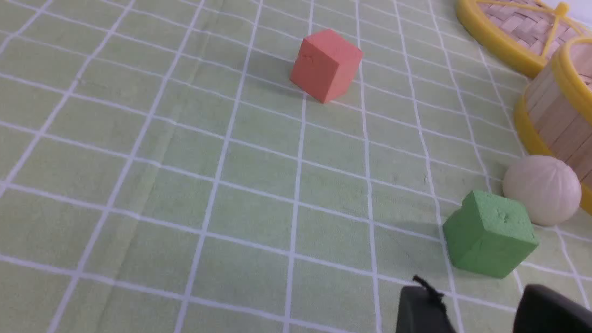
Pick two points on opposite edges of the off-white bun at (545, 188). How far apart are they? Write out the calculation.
Actual size ≈ 5.3 cm
Edge pixels: (516, 160), (572, 215)
Apparent size = √((572 - 516)² + (215 - 160)²) = 78 px
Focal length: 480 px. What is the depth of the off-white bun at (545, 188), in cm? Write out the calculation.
Depth = focal length × actual size / apparent size = 480 × 5.3 / 78 = 32.6 cm
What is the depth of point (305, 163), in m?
0.311
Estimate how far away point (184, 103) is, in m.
0.314
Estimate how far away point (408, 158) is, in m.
0.349
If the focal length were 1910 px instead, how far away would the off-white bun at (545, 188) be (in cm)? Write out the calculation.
Depth = focal length × actual size / apparent size = 1910 × 5.3 / 78 = 129.8 cm
